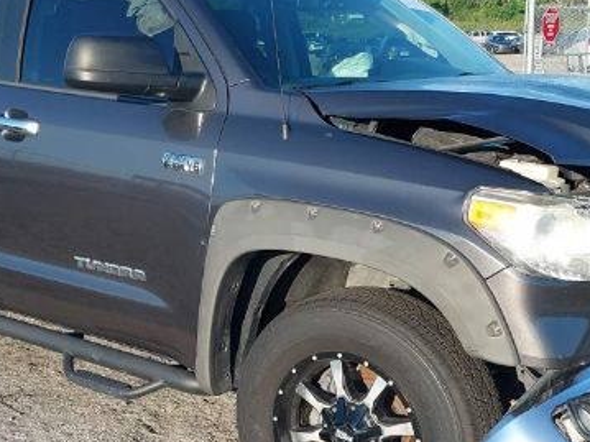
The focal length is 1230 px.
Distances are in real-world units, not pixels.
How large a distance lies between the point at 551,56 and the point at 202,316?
922 inches

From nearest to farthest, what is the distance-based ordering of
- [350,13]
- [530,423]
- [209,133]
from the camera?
[530,423], [209,133], [350,13]

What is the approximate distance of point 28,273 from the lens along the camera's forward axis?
4.59 m

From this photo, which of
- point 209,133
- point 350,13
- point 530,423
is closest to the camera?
point 530,423

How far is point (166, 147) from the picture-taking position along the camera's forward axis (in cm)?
410

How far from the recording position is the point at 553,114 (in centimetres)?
349

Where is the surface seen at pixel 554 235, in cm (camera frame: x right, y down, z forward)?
(71, 4, 338)

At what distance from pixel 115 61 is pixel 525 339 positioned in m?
1.54

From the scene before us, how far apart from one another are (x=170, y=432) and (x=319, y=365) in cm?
130

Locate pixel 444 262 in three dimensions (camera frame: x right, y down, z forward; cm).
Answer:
(42, 11, 346)

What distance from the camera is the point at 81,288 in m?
4.41

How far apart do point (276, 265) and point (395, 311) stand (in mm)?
528

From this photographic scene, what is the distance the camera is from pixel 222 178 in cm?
394

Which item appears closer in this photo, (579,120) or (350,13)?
(579,120)

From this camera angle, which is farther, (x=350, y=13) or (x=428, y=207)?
(x=350, y=13)

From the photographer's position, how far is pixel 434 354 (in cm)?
348

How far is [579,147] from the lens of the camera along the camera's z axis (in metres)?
3.36

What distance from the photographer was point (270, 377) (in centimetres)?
381

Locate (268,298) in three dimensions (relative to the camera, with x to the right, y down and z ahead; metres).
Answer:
(-0.09, 0.26, 4.08)

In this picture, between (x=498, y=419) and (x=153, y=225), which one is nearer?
(x=498, y=419)

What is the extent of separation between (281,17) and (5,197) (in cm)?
124

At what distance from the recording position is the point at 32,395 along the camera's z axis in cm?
527

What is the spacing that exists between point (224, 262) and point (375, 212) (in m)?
0.60
